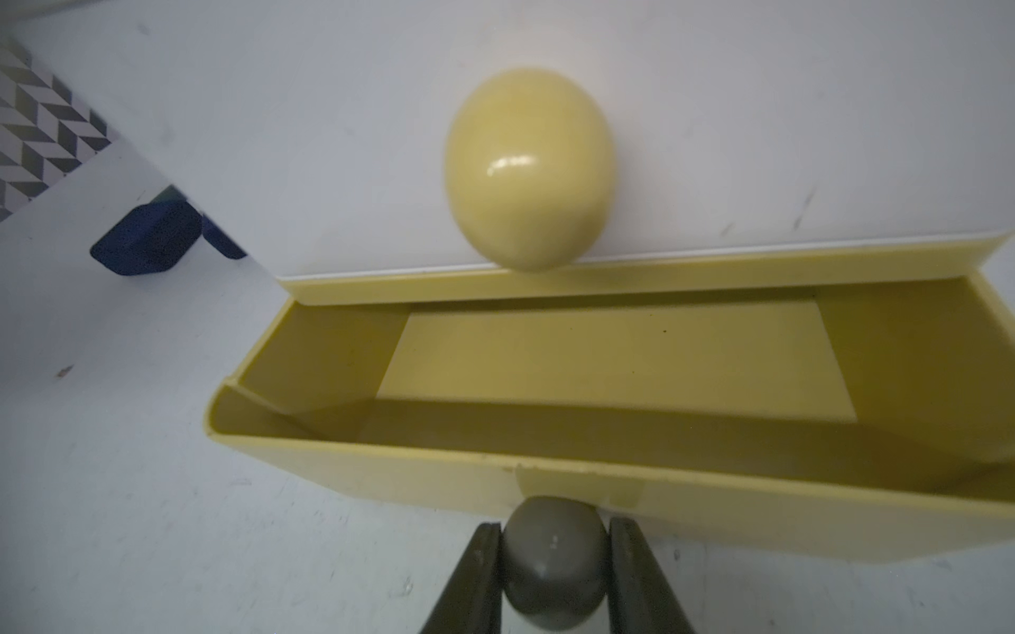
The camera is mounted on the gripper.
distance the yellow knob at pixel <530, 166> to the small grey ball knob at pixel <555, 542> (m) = 0.073
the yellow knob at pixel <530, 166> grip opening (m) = 0.027
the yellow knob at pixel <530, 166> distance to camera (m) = 0.050
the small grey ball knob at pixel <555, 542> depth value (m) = 0.080
